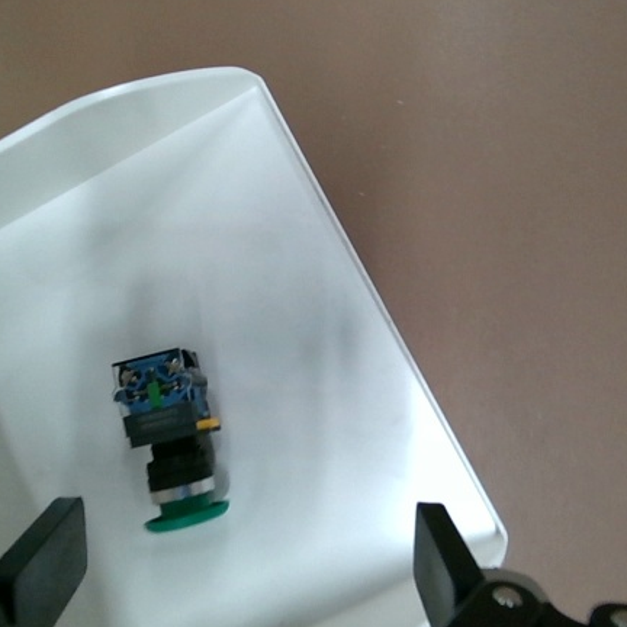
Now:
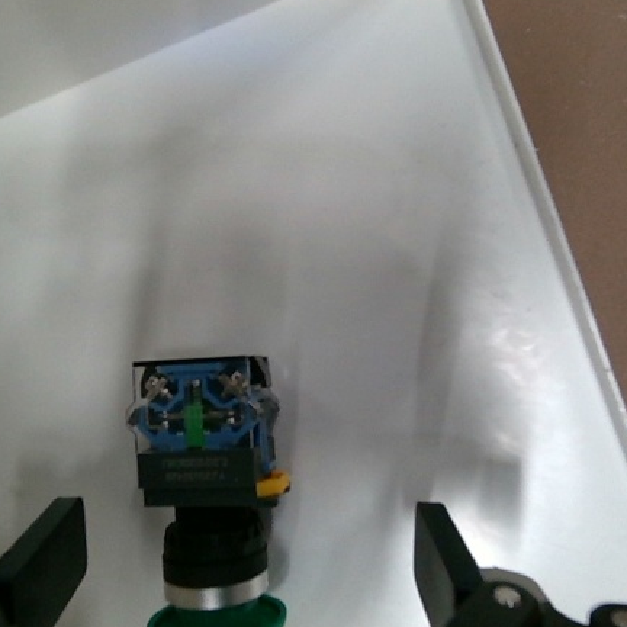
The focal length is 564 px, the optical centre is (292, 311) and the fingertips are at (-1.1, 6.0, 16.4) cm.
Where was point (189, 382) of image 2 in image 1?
[147, 369]
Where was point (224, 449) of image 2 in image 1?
[174, 404]
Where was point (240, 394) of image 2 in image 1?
[178, 371]
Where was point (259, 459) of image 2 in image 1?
[196, 408]
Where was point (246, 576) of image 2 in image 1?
[199, 477]
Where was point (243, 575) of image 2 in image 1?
[197, 476]
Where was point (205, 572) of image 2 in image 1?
[173, 477]
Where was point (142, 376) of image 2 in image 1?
[119, 371]
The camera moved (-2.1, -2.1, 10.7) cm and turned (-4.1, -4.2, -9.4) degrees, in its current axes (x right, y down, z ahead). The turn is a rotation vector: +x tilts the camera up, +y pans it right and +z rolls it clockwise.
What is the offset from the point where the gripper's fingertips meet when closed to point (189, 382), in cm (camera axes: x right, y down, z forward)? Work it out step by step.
Same point in image 1: (147, 369)
Lens distortion: small
Corrected for the turn = (147, 369) rotated by (4.1, 4.2, 9.4) degrees = (187, 307)
Shift in y = 307 - 382 = -75 px
Pixels from centre = 307 - 311 = -4 px
Depth = (focal length * move down - pixels from centre * move ahead) / shift = (564 * (-2.1) - (-4) * 10.7) / (-75) = (-1184.4 - (-42.8)) / (-75) = -1141.6 / (-75) = 15.2 cm
Right of the camera = (x - centre x) * depth / focal length = (189 - 292) * 15.2 / 564 = -2.8 cm
Down from the camera = (y - centre y) * depth / focal length = (382 - 311) * 15.2 / 564 = 1.9 cm
From the fingertips = (right, down, depth) - fingertips = (-2.8, 1.9, 15.2) - (-1.1, 6.0, 16.4) = (-1.7, -4.1, -1.2) cm
Between the fingers? no
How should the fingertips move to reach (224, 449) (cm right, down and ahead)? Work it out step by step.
Same point in image 1: (174, 404)
Lens distortion: small
Corrected for the turn = (174, 404) rotated by (4.1, 4.2, 9.4) degrees = (207, 345)
Shift in y = 345 - 449 = -104 px
Pixels from centre = 345 - 311 = 34 px
Depth = (focal length * move down - pixels from centre * move ahead) / shift = (564 * (-2.1) - 34 * 10.7) / (-104) = (-1184.4 - 363.8) / (-104) = -1548.2 / (-104) = 14.9 cm
Right of the camera = (x - centre x) * depth / focal length = (224 - 292) * 14.9 / 564 = -1.8 cm
Down from the camera = (y - centre y) * depth / focal length = (449 - 311) * 14.9 / 564 = 3.6 cm
From the fingertips = (right, down, depth) - fingertips = (-1.8, 3.6, 14.9) - (-1.1, 6.0, 16.4) = (-0.7, -2.4, -1.5) cm
Between the fingers? no
